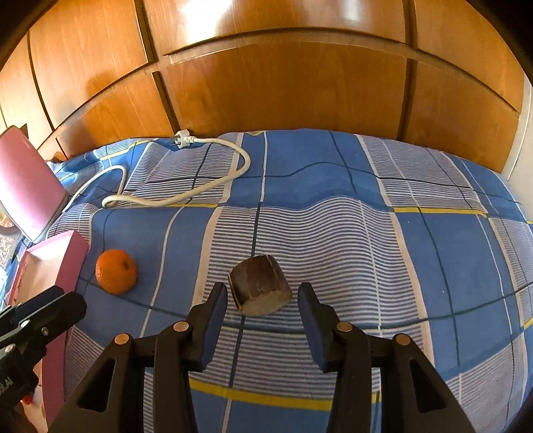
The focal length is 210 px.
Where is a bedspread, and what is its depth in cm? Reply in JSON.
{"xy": [415, 241], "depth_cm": 14.1}
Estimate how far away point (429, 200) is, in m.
0.166
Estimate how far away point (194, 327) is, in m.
0.076
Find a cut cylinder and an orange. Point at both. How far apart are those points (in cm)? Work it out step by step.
Cut cylinder: at (262, 290), depth: about 10.9 cm
Orange: at (115, 271), depth: about 13.1 cm
Gap across the image: about 11.6 cm
Depth gap = 13.1 - 10.9 = 2.2 cm
Distance = sqrt(gap across the image^2 + depth gap^2) = sqrt(11.6^2 + 2.2^2) = 11.8 cm
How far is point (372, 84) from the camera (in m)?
0.206
